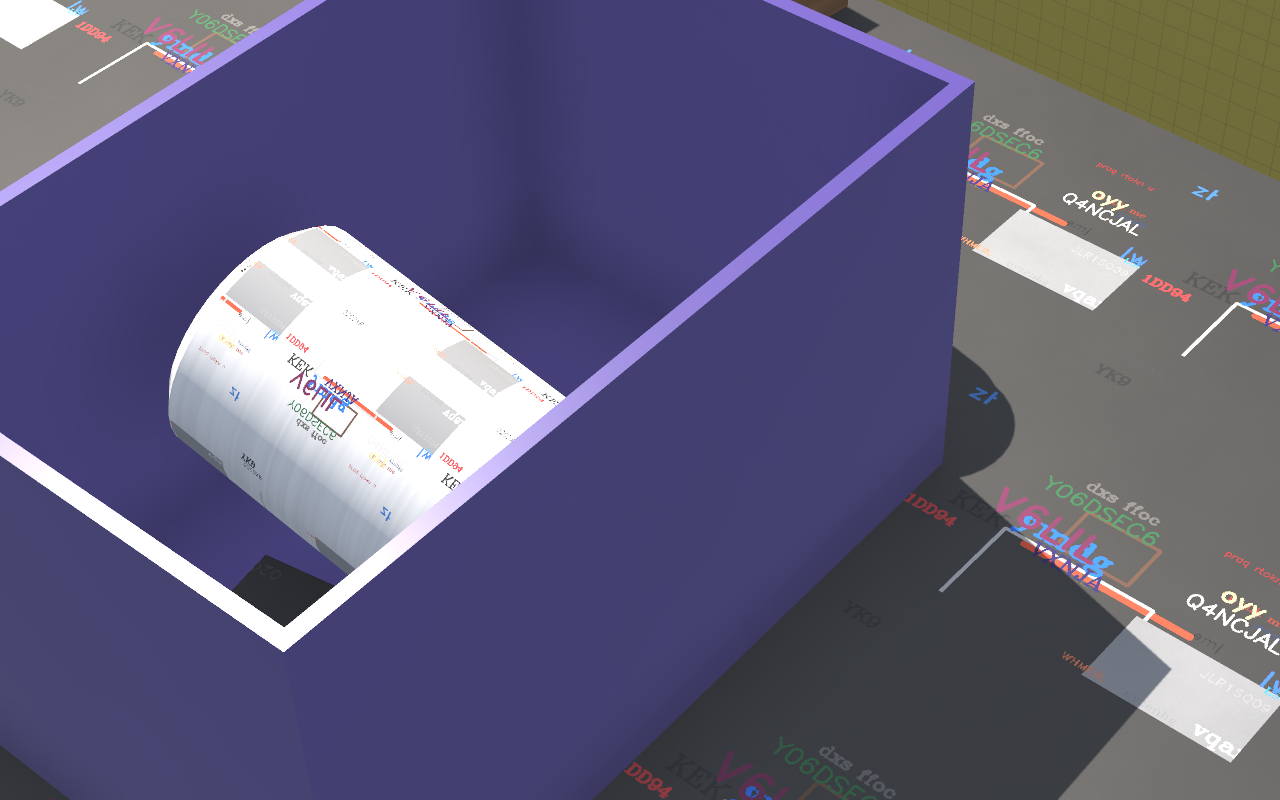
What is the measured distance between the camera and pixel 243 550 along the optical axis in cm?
84.8

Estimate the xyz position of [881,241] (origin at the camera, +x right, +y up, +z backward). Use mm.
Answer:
(76, 50, -755)

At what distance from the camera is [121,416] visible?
81.1 centimetres

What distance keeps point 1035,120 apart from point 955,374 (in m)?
0.16

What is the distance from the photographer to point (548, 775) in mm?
738

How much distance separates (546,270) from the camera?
0.95 meters

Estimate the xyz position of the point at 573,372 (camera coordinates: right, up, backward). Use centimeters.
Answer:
(-2.5, 1.0, -91.0)

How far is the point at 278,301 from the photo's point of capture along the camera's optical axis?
29.42 inches

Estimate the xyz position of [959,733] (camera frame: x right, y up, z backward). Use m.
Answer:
(0.104, -0.109, -0.785)

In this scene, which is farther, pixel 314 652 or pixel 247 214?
pixel 247 214

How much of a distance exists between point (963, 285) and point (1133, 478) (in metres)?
0.12

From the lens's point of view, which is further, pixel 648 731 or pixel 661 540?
pixel 648 731

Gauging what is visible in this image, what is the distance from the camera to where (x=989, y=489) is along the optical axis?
2.835 ft

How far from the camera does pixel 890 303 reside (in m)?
0.78

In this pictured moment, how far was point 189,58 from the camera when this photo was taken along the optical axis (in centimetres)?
106.9

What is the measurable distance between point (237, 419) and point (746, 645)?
0.619 ft

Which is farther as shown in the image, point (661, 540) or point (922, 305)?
point (922, 305)

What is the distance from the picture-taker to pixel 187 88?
2.513 feet

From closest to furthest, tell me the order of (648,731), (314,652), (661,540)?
(314,652), (661,540), (648,731)

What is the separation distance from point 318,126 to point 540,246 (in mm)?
155

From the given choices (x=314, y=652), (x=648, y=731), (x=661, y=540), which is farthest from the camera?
(x=648, y=731)

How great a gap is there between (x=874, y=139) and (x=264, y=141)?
0.20 m

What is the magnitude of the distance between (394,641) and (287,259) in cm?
16.9
